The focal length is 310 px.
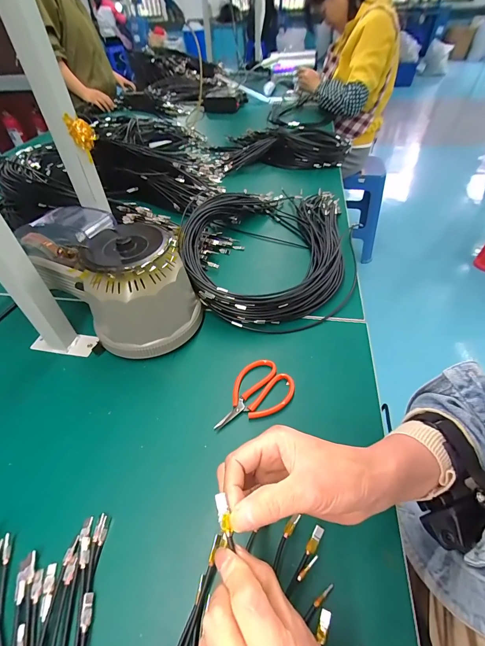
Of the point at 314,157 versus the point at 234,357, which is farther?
the point at 314,157

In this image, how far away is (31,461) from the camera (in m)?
0.360

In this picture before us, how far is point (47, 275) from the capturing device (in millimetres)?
462

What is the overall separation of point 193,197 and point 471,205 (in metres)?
2.368

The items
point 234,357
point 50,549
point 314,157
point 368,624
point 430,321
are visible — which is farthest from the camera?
point 430,321

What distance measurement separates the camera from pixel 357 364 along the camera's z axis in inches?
16.87

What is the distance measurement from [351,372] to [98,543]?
0.346 meters

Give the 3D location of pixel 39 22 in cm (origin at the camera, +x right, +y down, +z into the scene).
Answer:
(-23.4, -34.6, 35.5)

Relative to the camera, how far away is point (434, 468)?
258 millimetres

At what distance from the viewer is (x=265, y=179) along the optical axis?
963mm

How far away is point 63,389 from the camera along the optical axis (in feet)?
1.399

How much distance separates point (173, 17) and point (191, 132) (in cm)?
35.2

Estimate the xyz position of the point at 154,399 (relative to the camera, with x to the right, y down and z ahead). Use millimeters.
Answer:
(-114, 100, 402)

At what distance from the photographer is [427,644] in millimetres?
295

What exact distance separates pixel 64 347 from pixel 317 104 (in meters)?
1.512

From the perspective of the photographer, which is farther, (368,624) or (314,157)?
(314,157)

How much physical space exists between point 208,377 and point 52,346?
24.6cm

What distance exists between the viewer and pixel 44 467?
0.353m

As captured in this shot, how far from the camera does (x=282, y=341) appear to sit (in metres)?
0.464

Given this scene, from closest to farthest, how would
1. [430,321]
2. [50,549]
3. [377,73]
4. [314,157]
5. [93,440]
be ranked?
[50,549], [93,440], [314,157], [377,73], [430,321]

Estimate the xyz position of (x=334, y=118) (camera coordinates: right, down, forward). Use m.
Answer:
(0.401, -0.890, 1.339)

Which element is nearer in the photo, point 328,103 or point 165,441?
point 165,441

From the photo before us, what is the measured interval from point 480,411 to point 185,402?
318 mm
